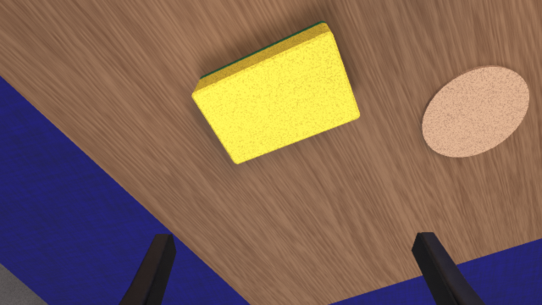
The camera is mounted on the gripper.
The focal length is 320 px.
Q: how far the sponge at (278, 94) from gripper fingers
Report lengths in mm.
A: Roughly 141 millimeters.
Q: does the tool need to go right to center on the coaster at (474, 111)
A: Yep.
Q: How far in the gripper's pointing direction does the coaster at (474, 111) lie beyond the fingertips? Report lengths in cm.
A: Roughly 17.3 centimeters.
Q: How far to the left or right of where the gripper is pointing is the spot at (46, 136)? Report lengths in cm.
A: 22.4 centimeters left.
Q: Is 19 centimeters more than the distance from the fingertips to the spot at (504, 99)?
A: Nope.
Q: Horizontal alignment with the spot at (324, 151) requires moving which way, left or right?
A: Right.
